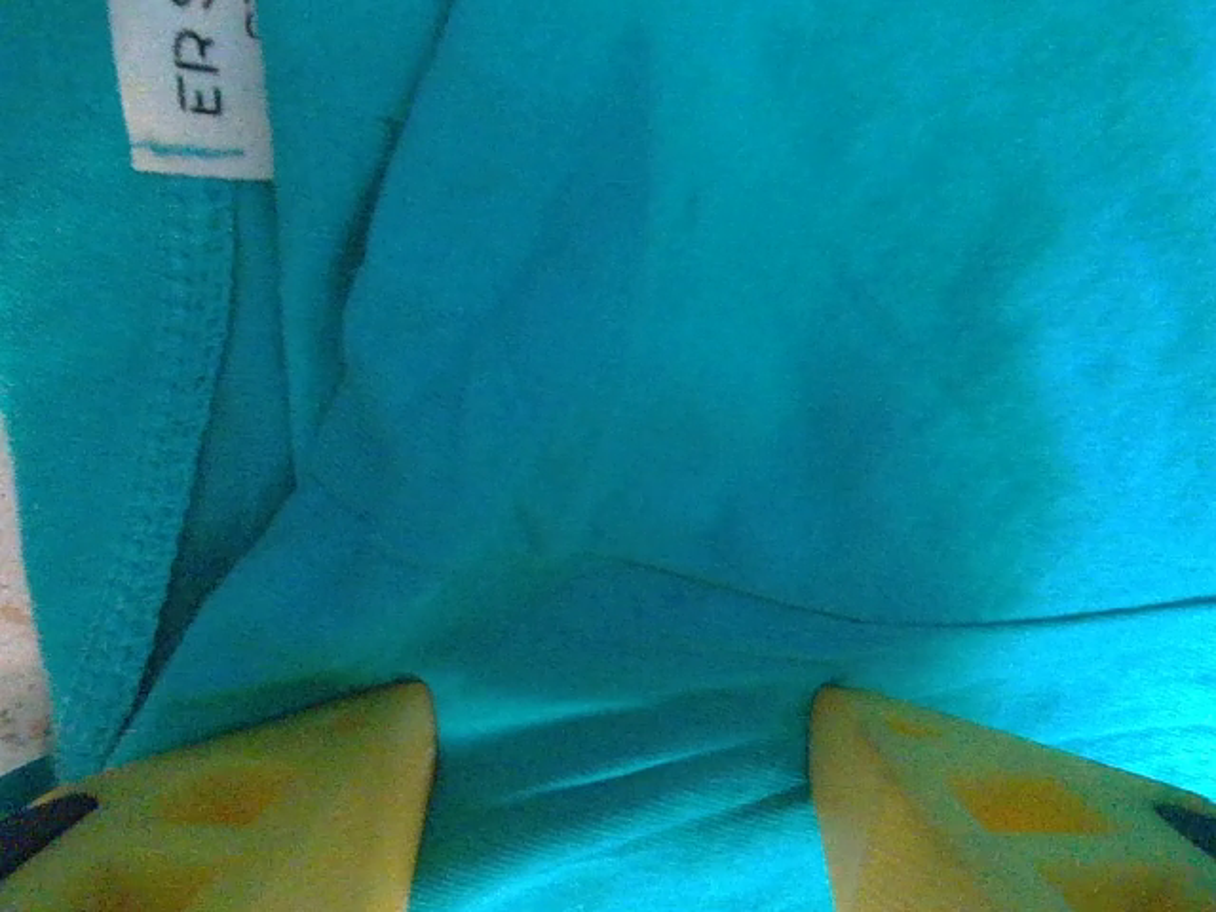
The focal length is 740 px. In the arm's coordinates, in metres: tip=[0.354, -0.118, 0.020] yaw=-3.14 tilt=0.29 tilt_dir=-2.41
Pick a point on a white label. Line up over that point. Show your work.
White label: pixel (192, 86)
Where the gripper would land: (617, 726)
Offset right in the picture ≈ -0.039 m
Offset up in the picture ≈ 0.072 m
Picture right, in the arm's axes = (cos(yaw), sin(yaw)) = (cos(-3.14), sin(-3.14)) = (-1.000, -0.002)
Picture up, in the arm's axes = (-sin(yaw), cos(yaw)) = (0.002, -1.000)
Move = offset right × picture right + offset up × picture up = -0.039 × (-1.000, -0.002) + 0.072 × (0.002, -1.000) = (0.039, -0.072) m
Goal = tip + move = (0.354, -0.118) + (0.039, -0.072) = (0.393, -0.190) m
Length of the move = √(0.039² + (-0.072)²) = 0.082 m
Lined up before moving (within 0.02 m)? 0.082 ≥ 0.02, so no
